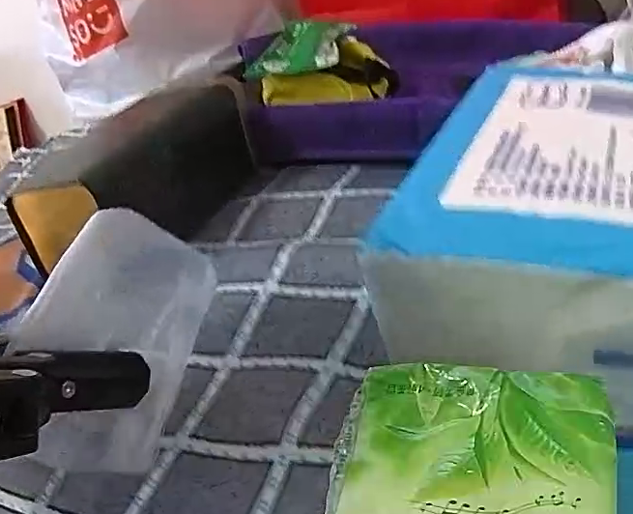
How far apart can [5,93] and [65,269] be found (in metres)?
0.87

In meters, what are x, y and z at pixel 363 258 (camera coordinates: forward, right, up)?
(0.157, 0.012, 0.000)

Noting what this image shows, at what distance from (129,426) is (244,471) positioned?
4.8cm

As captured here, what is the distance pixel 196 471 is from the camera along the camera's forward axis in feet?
0.58

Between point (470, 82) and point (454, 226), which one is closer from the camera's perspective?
point (454, 226)

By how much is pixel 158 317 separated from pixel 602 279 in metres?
0.15

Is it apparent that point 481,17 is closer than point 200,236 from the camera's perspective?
No

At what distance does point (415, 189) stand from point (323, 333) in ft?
0.23

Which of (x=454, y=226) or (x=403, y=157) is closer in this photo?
(x=454, y=226)

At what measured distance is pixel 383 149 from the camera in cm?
31.8

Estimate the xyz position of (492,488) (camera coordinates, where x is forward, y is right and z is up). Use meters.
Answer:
(0.099, 0.032, -0.042)

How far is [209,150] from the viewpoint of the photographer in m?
0.32

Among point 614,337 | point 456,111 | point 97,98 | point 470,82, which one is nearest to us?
point 614,337

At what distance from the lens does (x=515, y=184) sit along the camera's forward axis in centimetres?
16.3

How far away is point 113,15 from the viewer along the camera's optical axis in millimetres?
490

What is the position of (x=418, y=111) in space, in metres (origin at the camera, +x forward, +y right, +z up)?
(0.297, 0.049, 0.076)

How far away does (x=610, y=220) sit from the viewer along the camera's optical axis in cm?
14.0

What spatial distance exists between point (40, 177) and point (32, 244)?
3.9cm

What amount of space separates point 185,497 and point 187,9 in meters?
0.45

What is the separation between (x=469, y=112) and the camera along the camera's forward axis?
0.710 feet

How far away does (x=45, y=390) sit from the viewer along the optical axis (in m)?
0.15

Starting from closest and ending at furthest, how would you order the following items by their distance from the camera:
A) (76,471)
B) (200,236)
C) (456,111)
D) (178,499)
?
(178,499) → (76,471) → (456,111) → (200,236)

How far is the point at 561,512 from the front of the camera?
0.09m
